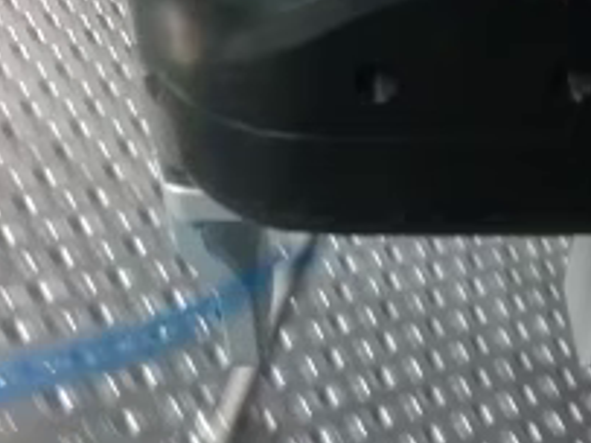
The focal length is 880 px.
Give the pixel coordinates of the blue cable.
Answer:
(65,362)

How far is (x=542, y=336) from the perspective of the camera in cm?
37.7

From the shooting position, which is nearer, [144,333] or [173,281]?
[144,333]

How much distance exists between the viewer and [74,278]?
1.002ft

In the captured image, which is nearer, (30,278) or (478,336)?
(30,278)

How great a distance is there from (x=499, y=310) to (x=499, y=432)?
0.079 metres

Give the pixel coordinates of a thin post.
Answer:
(248, 371)

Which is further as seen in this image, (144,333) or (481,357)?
(481,357)

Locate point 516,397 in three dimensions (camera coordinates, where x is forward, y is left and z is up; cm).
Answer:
(33.6, -8.6, -6.8)

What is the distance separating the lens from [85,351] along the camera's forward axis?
0.280 m

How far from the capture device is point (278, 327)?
0.320 meters

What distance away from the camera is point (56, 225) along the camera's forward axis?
323mm

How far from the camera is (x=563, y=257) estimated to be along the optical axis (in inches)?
17.26

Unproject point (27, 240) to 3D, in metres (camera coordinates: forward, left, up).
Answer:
(0.312, 0.092, -0.007)

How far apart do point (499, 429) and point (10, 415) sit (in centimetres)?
17.0

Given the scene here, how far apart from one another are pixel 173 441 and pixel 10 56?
0.701ft

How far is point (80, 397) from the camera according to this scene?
265 millimetres

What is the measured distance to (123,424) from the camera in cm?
26.3

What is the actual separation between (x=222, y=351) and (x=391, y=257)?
110 millimetres
